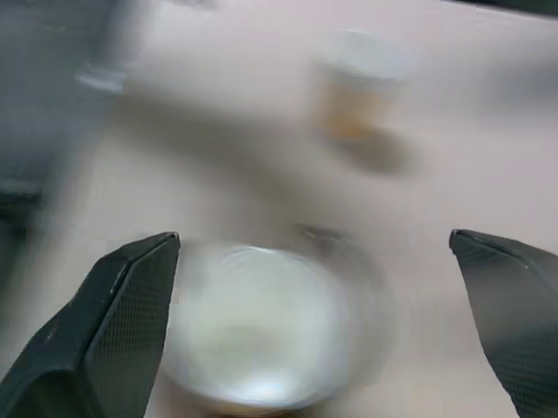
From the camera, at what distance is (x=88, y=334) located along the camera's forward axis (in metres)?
0.060

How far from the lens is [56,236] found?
27.8 centimetres

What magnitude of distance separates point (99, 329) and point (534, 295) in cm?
7.5

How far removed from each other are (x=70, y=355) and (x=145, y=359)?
2.2cm

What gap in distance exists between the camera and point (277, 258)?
18.0 cm

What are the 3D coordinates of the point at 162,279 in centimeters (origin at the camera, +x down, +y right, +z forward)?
(1.6, -2.6, 8.9)

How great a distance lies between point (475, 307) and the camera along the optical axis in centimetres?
9.0

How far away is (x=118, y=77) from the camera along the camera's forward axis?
38.6cm

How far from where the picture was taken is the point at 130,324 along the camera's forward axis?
2.78 inches

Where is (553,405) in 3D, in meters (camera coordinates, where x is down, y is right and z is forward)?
(0.033, 0.046, 0.066)

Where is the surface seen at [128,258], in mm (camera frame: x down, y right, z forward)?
(10, -29, 76)

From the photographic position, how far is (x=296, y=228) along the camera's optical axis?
30.5 centimetres

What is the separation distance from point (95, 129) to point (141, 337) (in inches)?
12.26

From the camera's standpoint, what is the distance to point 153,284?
0.272 feet

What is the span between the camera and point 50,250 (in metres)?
0.272
